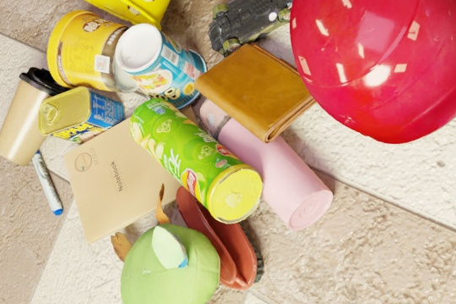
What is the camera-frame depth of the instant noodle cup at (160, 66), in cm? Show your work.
Edge pixels: (116, 43), (199, 94)
Real size across the line of sight ≈ 13.2 cm
Size in pixels = sqrt((199 - 116)^2 + (94 - 43)^2) = 97 px
Focal length ≈ 780 px
Depth = focal length * real size / size in pixels = 780 * 13.2 / 97 = 106.1 cm
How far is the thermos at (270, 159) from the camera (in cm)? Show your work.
Edge pixels: (201, 97), (315, 222)
Real size across the line of sight ≈ 20.7 cm
Size in pixels = sqrt((315 - 201)^2 + (222 - 97)^2) = 169 px
Depth = focal length * real size / size in pixels = 780 * 20.7 / 169 = 95.5 cm
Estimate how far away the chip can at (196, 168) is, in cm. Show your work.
Edge pixels: (141, 104), (253, 212)
Real size across the line of sight ≈ 19.2 cm
Size in pixels = sqrt((253 - 141)^2 + (212 - 104)^2) = 156 px
Depth = focal length * real size / size in pixels = 780 * 19.2 / 156 = 96.0 cm
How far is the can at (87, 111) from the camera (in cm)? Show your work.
Edge pixels: (40, 131), (120, 101)
Real size across the line of sight ≈ 12.5 cm
Size in pixels = sqrt((120 - 40)^2 + (131 - 101)^2) = 85 px
Depth = focal length * real size / size in pixels = 780 * 12.5 / 85 = 114.7 cm
